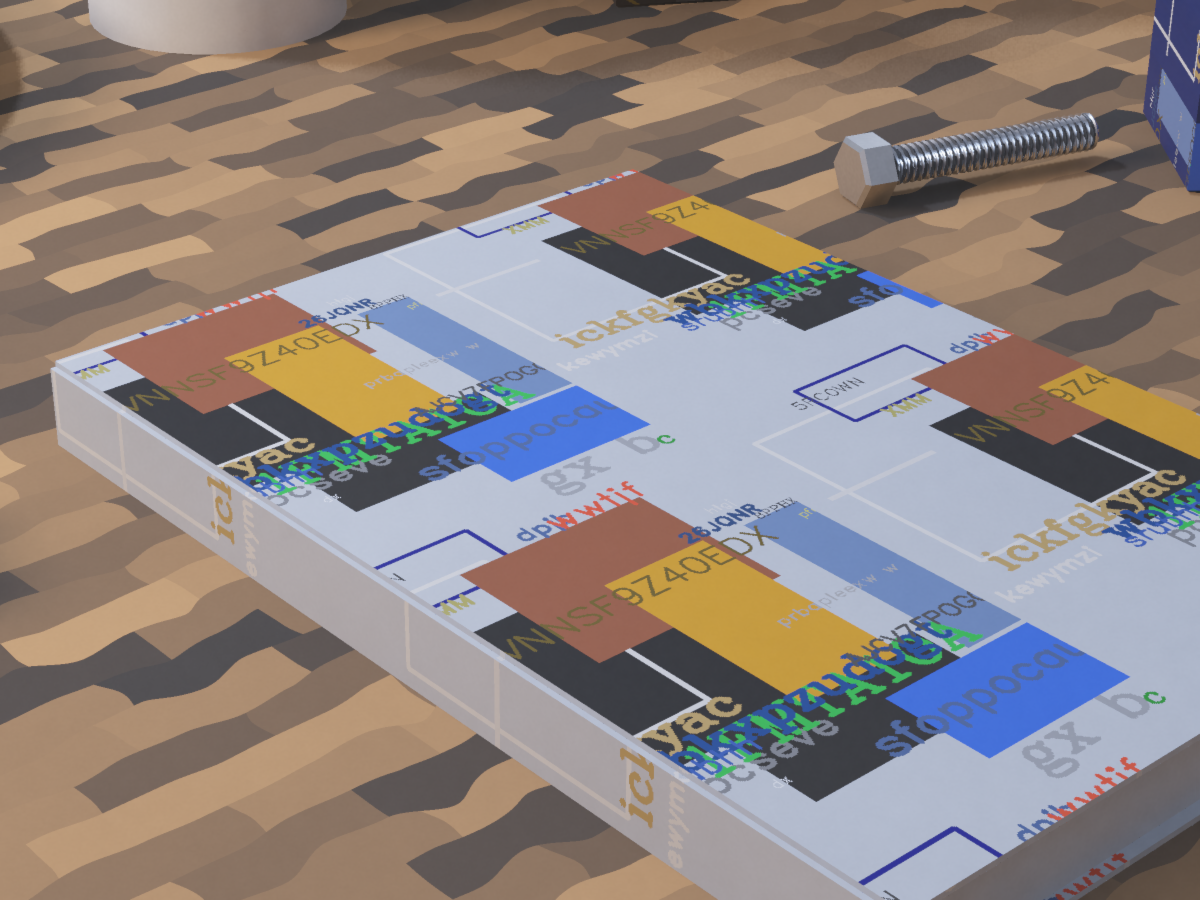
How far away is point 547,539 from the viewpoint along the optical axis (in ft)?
1.17

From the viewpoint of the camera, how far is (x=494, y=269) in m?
0.43

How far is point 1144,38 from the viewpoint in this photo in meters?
0.59

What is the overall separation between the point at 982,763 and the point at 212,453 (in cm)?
12.9

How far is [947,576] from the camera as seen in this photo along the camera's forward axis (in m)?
0.35

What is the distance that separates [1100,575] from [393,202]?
19.7 centimetres

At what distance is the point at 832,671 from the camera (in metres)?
0.33

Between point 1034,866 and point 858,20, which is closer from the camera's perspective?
point 1034,866

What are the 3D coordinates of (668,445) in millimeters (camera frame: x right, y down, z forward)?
(10, -1, 380)

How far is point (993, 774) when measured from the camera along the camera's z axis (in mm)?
307

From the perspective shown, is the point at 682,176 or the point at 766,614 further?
the point at 682,176

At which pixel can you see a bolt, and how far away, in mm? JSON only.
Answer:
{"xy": [891, 167], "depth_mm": 494}

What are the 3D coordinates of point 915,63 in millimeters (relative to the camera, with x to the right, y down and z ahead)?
(71, -87, 571)

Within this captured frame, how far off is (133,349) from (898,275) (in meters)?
0.14

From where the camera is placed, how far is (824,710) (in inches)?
12.56

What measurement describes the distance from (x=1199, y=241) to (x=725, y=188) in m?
0.09

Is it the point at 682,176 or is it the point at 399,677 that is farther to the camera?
the point at 682,176

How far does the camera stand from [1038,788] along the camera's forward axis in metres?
0.30
